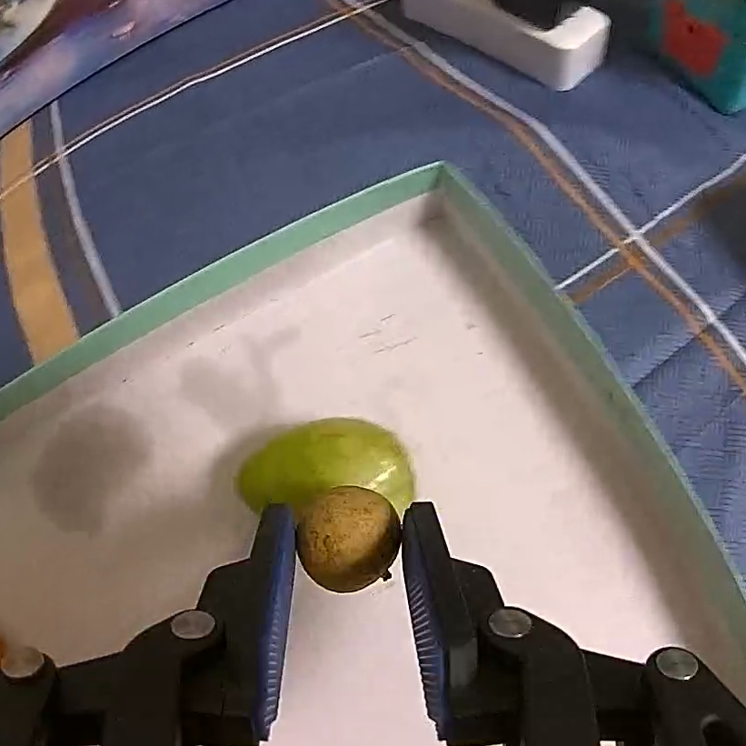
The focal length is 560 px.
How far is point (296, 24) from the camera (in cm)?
28.9
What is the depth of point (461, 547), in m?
0.167
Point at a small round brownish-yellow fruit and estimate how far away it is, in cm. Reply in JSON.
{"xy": [346, 524], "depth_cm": 11.6}
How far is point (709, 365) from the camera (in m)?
0.175
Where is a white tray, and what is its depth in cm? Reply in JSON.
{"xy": [74, 512], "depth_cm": 19.3}
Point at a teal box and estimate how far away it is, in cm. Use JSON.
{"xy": [735, 12], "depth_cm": 16.7}
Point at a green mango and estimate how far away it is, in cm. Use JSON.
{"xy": [311, 459], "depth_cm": 15.1}
